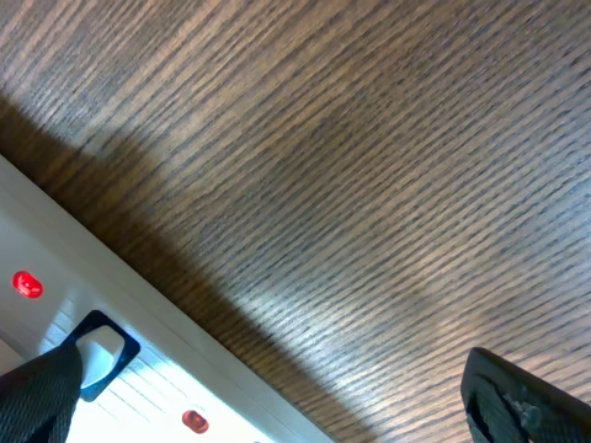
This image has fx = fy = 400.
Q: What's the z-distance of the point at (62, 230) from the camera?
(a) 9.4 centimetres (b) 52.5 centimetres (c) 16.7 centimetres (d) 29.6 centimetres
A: a
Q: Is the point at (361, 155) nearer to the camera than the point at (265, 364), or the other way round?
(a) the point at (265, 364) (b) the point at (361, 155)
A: b
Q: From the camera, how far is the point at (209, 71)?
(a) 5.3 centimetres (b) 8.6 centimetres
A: b
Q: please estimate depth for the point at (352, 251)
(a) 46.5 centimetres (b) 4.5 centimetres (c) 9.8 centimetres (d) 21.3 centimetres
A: c
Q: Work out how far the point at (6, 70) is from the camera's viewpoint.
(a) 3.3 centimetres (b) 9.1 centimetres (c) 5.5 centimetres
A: b
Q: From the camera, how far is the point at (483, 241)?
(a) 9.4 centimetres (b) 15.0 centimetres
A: a
